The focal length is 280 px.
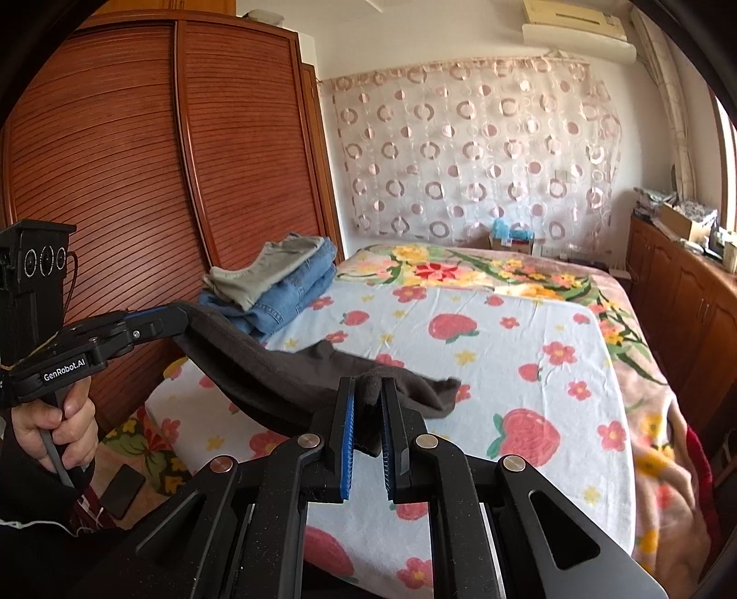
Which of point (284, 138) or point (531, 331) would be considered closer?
point (531, 331)

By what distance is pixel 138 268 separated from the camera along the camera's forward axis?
0.65 metres

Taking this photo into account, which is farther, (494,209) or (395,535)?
(494,209)

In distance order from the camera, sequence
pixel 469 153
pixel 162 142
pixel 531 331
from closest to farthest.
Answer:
pixel 531 331
pixel 162 142
pixel 469 153

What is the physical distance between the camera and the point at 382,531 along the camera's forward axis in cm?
18.5

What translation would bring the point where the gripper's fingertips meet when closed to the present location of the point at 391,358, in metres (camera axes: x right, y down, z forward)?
(0.031, 0.018, 0.251)

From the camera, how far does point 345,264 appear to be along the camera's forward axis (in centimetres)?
140.1

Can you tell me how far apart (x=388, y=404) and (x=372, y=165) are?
7.284ft

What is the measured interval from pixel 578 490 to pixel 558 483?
0.02m

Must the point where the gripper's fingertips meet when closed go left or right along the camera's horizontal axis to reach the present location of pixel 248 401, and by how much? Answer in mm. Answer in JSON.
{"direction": "left", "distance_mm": 71}

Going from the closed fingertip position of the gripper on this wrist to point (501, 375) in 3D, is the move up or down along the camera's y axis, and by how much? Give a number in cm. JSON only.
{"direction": "down", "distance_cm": 3.4}

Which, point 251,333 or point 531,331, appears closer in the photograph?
point 531,331

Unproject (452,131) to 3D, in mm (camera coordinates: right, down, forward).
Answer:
(578, -1262, 1583)

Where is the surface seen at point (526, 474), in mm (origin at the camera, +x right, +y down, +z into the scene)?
(45, 45, 63)

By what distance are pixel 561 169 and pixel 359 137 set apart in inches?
58.58

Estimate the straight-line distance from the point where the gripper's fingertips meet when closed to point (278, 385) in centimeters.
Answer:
5.1

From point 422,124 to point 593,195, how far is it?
126.8 centimetres

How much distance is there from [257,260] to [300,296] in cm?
15.2

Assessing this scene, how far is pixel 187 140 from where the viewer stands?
2.197ft

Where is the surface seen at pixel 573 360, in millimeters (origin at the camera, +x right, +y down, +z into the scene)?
(276, 58, 307)

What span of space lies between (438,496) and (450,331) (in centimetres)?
36.4

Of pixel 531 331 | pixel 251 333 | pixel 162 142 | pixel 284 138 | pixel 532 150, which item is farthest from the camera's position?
pixel 532 150

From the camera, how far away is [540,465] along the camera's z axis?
205mm

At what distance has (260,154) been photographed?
96.3 cm

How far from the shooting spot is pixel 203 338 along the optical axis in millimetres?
162

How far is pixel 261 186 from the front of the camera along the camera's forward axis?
101.0 cm

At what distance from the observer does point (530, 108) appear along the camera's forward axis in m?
1.24
